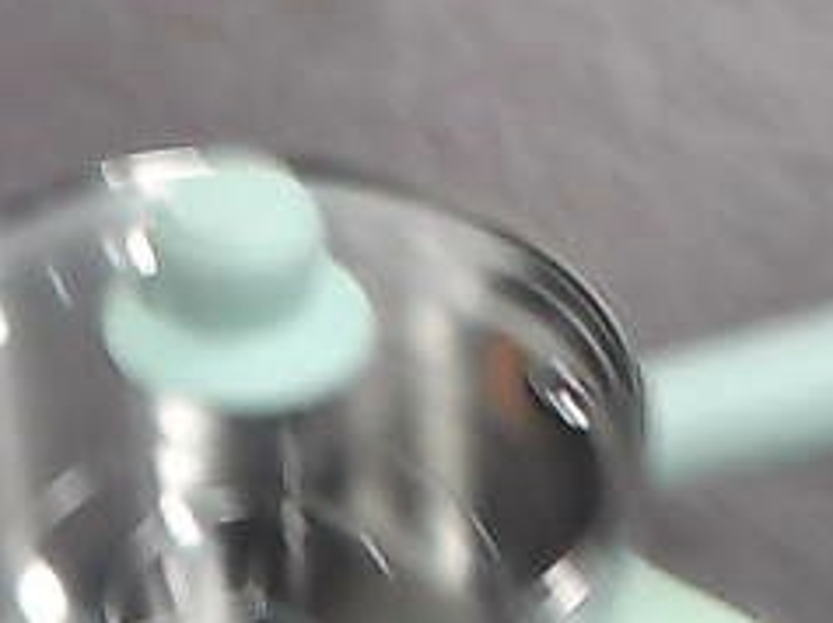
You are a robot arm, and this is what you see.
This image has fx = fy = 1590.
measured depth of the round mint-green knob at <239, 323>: 285mm
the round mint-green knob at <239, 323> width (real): 42mm
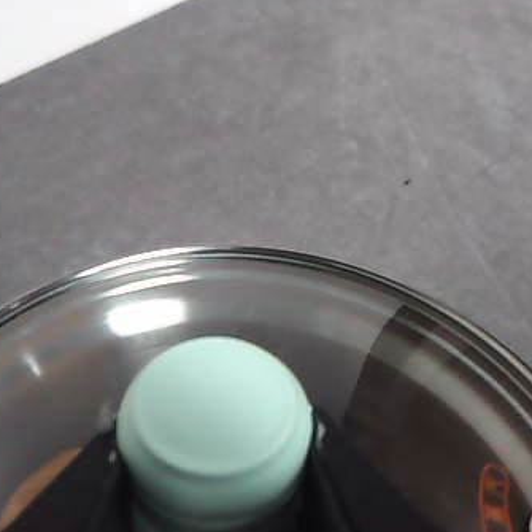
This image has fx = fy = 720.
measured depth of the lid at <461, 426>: 166mm
